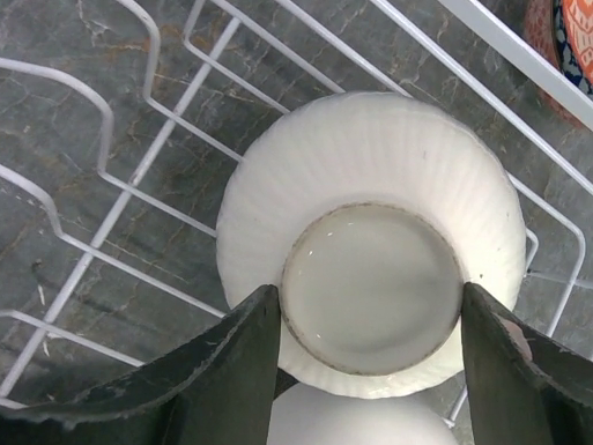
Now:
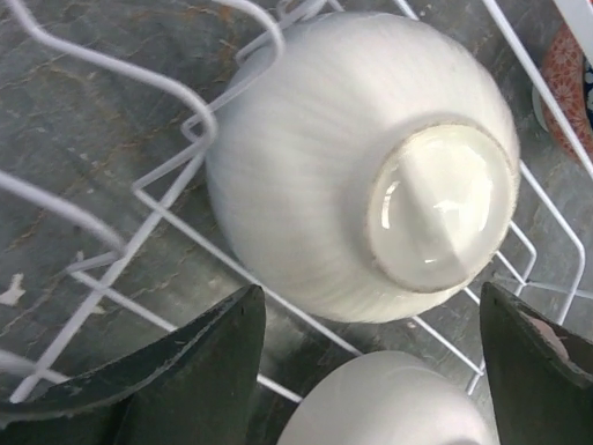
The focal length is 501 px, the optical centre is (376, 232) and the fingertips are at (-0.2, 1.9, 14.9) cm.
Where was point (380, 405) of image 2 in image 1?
[326, 418]
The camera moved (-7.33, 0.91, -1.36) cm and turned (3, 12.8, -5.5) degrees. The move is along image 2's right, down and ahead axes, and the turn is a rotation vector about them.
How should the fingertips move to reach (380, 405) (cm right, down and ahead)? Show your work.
Match in image 1: (326, 418)
Lens distortion: small
With the camera's turn undone = (326, 418) rotated by (-3, -12.8, 5.5) degrees = (185, 448)
Parallax in x = 185 − 380 = -195 px
Pixels from centre = 185 − 376 = -191 px
Depth = (focal length × move right − pixels from centre × move ahead) ÷ parallax = (501 × (-7.33) − (-191) × (-1.36)) ÷ (-195) = (-3672.33 − 259.76) ÷ (-195) = -3932.09 ÷ (-195) = 20.2 cm
Right of the camera = (x − centre x) × depth ÷ focal length = (380 − 376) × 20.2 ÷ 501 = 0.2 cm
Down from the camera = (y − centre y) × depth ÷ focal length = (405 − 232) × 20.2 ÷ 501 = 7.0 cm
Offset = (right, down, depth) − fingertips = (0.2, 7.0, 20.2) − (-0.2, 1.9, 14.9) = (0.4, 5.1, 5.3) cm
Would the fingertips close on that exact spot? no
